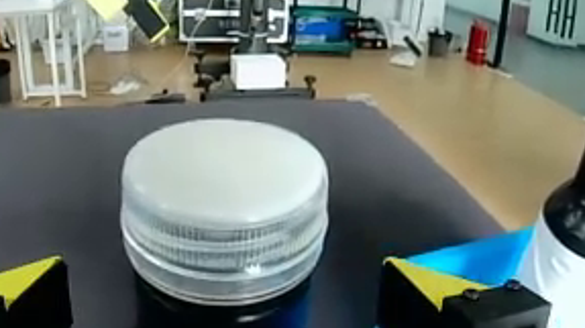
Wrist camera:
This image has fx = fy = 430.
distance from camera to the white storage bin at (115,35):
3907 mm
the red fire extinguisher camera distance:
3921 mm
